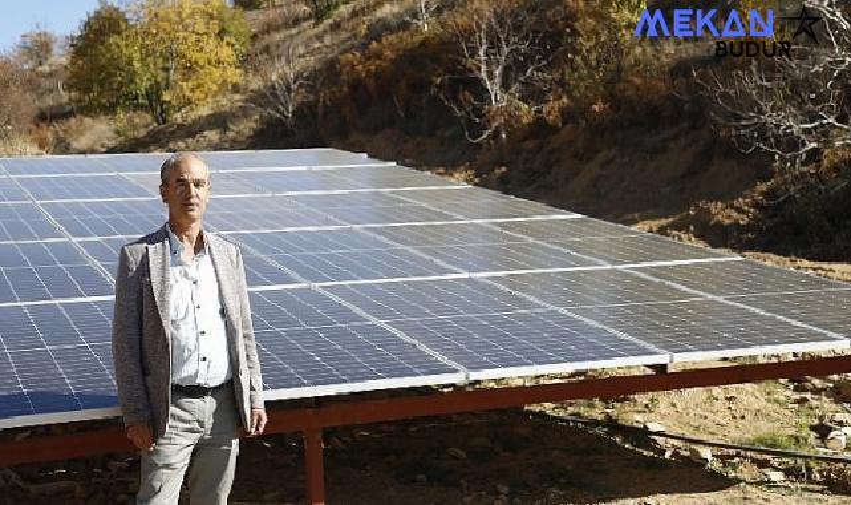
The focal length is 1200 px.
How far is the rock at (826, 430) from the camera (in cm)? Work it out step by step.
Endpoints: (809, 426), (839, 429)
Actual span ~ 34.0 cm
Span in pixels = sqrt((839 - 809)**2 + (429 - 426)**2) = 30 px
Distance = focal length * actual span / span in pixels = 1200 * 34.0 / 30 = 1360.0 cm
